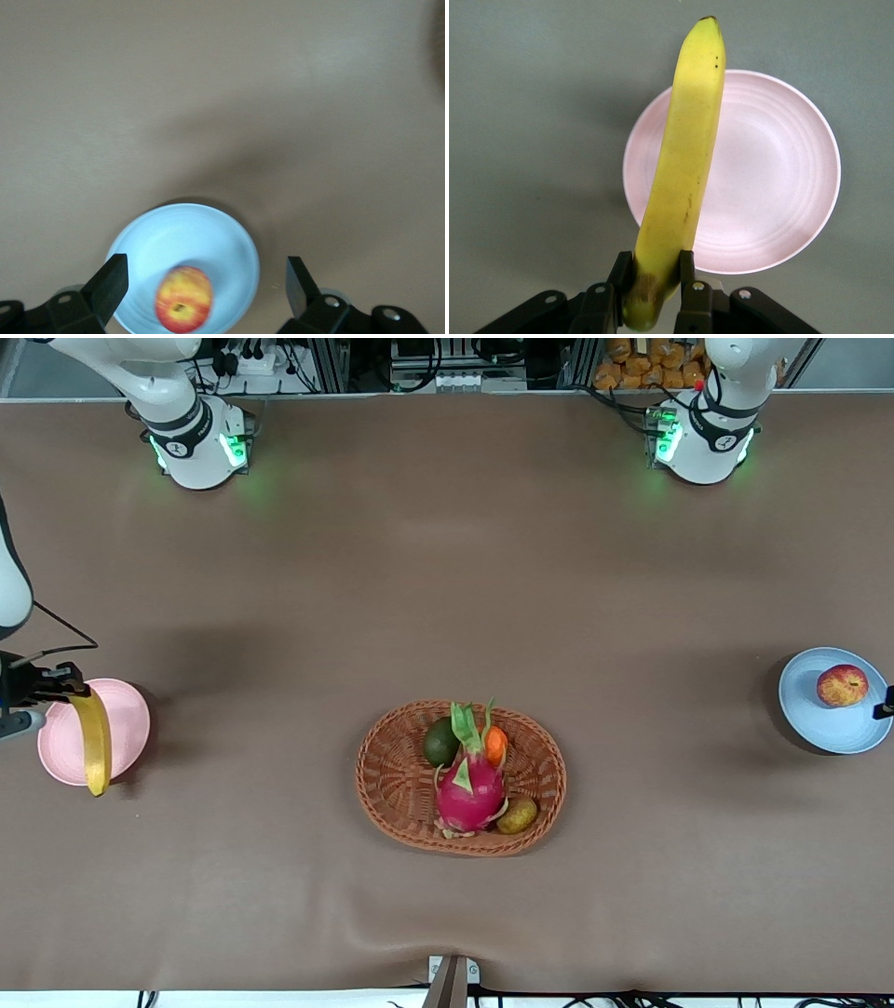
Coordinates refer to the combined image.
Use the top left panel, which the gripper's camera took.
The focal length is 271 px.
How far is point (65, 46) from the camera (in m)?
0.321
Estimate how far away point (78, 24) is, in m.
0.320
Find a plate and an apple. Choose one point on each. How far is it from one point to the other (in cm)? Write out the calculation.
Plate: pixel (188, 232), depth ~ 37.1 cm
Apple: pixel (184, 299), depth ~ 31.9 cm
Offset across the image ~ 6.8 cm
Depth offset = 37.1 - 31.9 = 5.2 cm
Straight-line distance = sqrt(offset across the image**2 + depth offset**2) = sqrt(6.8**2 + 5.2**2) = 8.6 cm
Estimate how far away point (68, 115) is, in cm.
33.1
